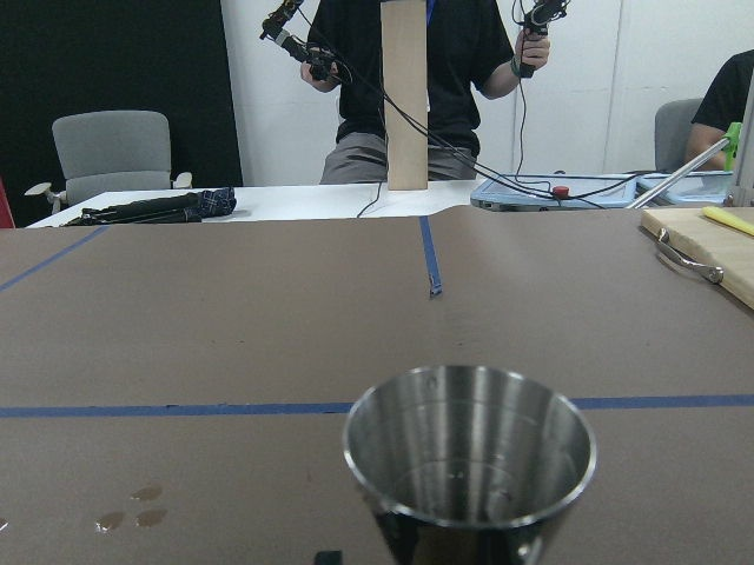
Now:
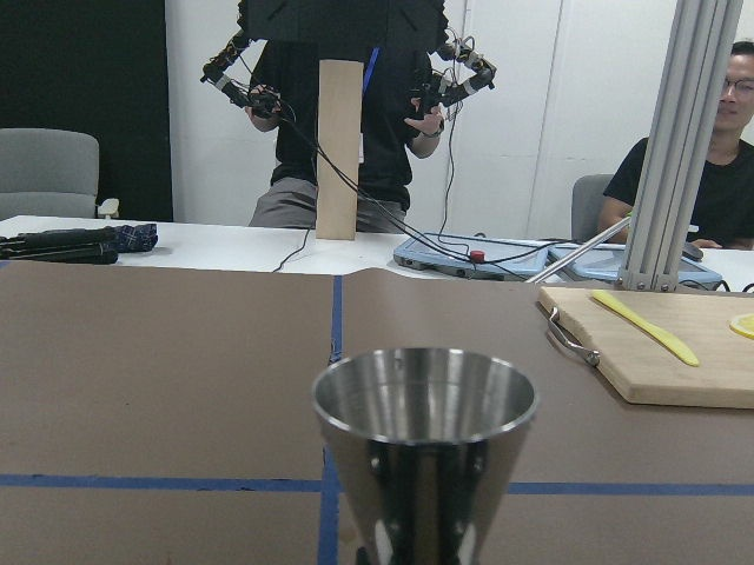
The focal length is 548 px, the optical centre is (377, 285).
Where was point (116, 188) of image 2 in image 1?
[187, 163]
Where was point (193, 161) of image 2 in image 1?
[258, 129]
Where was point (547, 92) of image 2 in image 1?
[619, 17]
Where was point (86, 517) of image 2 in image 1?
[223, 440]
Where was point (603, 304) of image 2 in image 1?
[718, 221]
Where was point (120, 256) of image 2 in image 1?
[203, 220]
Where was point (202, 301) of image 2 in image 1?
[293, 248]
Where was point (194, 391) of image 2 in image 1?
[303, 327]
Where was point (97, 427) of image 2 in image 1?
[217, 363]
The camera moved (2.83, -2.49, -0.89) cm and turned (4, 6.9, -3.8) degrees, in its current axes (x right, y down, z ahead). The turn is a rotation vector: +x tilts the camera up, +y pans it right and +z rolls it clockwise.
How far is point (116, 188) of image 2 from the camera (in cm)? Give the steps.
Same point in image 1: (187, 163)
Lens distortion: small
Without the rotation = (187, 163) rotated by (-4, -6.9, 3.8) degrees = (121, 183)
Parallax in x = 121 - 116 = 5 px, too small to triangulate
Depth by eye ~ 229.2 cm
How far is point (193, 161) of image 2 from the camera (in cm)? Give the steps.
Same point in image 1: (258, 129)
Lens distortion: small
Without the rotation = (258, 129) rotated by (-4, -6.9, 3.8) degrees = (199, 155)
Parallax in x = 199 - 193 = 6 px, too small to triangulate
Depth by eye ~ 243.0 cm
